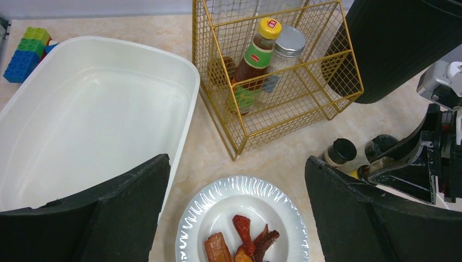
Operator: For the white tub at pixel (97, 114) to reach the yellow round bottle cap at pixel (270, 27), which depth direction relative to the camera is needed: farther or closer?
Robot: Closer
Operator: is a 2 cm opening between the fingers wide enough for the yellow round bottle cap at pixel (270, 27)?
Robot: Nope
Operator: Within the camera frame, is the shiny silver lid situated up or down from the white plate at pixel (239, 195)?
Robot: Up
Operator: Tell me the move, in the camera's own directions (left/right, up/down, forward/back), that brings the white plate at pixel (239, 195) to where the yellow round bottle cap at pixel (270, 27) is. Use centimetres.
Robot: Right: 3.9 cm, up: 24.7 cm and back: 8.8 cm
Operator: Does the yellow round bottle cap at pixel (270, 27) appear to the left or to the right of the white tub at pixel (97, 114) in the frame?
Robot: Right
